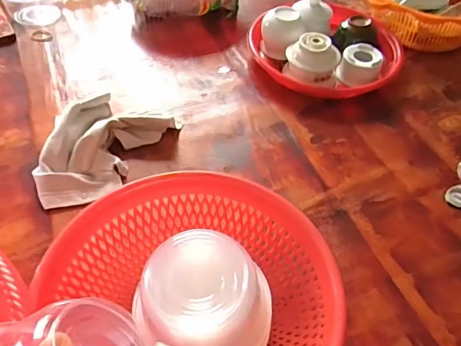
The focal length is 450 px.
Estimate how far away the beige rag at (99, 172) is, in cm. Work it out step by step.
Edge pixels: (45, 210), (141, 114)
Real span ≈ 17.4 cm
Span in pixels = √((141 − 45)² + (210 − 114)²) = 136 px
Depth = focal length × real span ÷ span in pixels = 450 × 17.4 ÷ 136 = 57.6 cm
